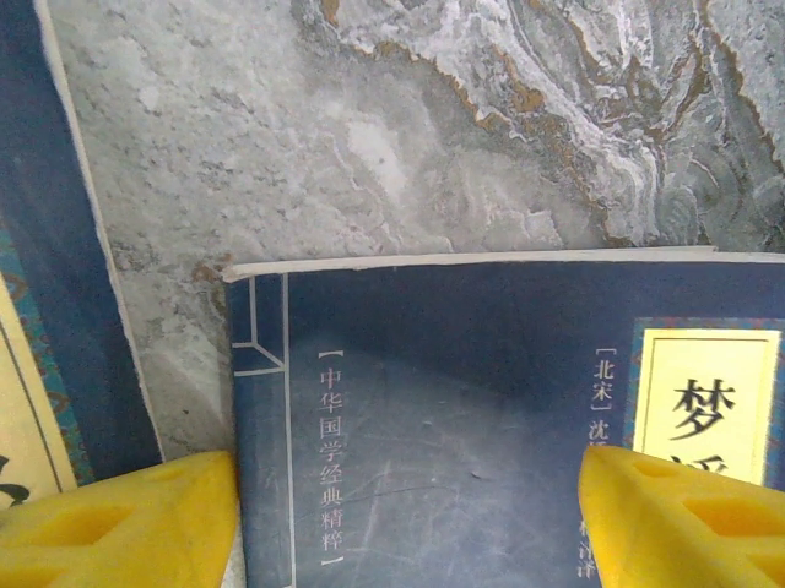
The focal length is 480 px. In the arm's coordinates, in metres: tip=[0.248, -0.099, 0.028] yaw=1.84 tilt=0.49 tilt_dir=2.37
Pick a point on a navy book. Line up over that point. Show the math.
Navy book: at (466, 404)
Spot straight below the gripper: (399, 471)
Gap right in the picture ≈ 0.014 m
Gap up in the picture ≈ 0.013 m
Picture right, in the arm's axes = (cos(yaw), sin(yaw)) = (cos(1.84), sin(1.84)) = (-0.266, 0.964)
Picture up, in the arm's axes = (-sin(yaw), cos(yaw)) = (-0.964, -0.266)
Move = gap right × picture right + gap up × picture up = 0.014 × (-0.266, 0.964) + 0.013 × (-0.964, -0.266) = (-0.016, 0.010) m
New position = tip + move = (0.248, -0.099) + (-0.016, 0.010) = (0.232, -0.089) m
Length of the move = √((-0.016)² + 0.010²) = 0.019 m
Lined up to begin with (within 0.02 m)? 0.019 < 0.02, so yes
